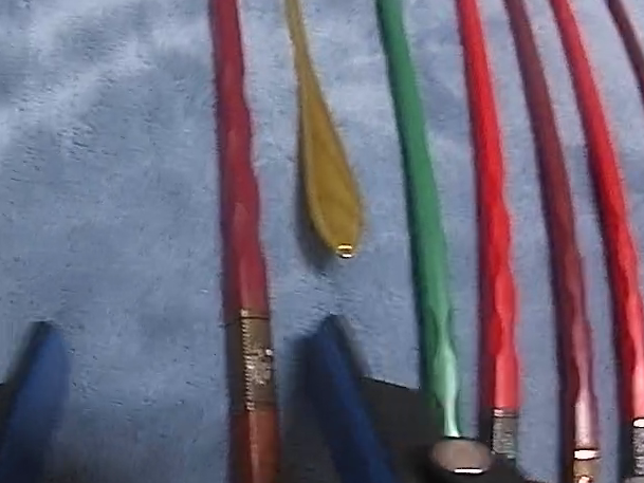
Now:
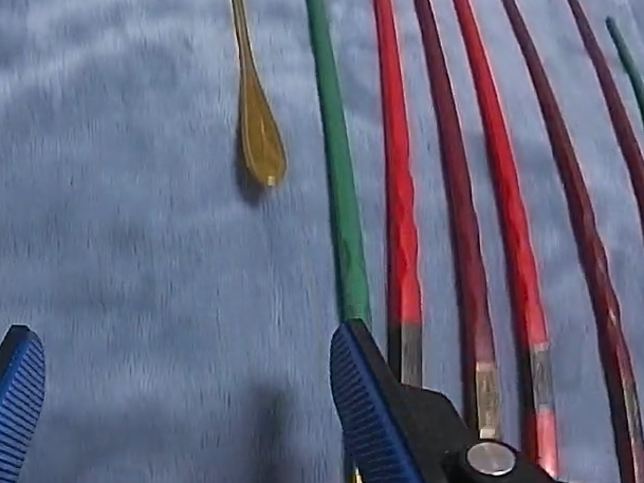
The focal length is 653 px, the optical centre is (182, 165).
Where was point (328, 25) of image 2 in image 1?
[400, 11]
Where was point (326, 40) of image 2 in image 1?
[398, 30]
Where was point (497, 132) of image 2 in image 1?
[600, 143]
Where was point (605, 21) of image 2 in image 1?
out of view
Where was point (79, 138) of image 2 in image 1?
[98, 193]
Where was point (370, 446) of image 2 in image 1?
on the gripper
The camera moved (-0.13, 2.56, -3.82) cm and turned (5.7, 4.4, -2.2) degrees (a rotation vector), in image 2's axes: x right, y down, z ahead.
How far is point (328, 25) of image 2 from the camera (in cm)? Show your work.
In image 1: (400, 11)
Lens distortion: too large to triangulate
Depth by eye ≈ 22.0 cm
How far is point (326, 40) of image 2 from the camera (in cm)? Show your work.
In image 1: (398, 30)
Lens distortion: too large to triangulate
Depth by eye ≈ 21.3 cm
